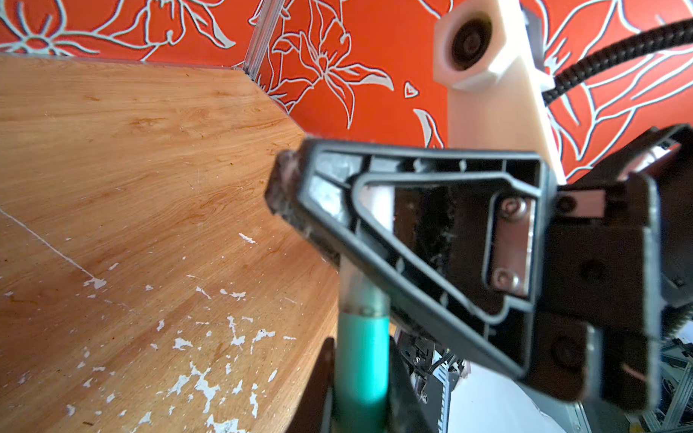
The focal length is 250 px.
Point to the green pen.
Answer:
(362, 371)

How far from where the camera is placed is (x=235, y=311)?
34.1 centimetres

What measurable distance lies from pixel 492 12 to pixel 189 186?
0.441 metres

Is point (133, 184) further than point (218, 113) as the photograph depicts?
No

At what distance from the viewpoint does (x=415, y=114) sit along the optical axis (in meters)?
0.665

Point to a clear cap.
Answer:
[358,289]

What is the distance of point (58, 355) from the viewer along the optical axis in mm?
238

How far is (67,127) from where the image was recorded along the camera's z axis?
359 millimetres

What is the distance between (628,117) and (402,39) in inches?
20.34

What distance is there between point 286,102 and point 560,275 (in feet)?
2.780

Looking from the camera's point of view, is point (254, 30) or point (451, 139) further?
point (254, 30)

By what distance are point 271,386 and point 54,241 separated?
0.920 ft

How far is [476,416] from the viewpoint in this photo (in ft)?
1.514

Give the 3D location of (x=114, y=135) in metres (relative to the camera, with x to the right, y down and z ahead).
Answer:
(-0.353, -0.116, 0.391)

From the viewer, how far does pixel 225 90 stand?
62.7 cm

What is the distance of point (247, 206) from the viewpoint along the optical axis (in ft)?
1.488

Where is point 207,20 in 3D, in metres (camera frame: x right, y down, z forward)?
(-0.331, -0.439, 0.595)

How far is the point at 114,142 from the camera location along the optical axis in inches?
15.14

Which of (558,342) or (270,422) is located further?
(270,422)
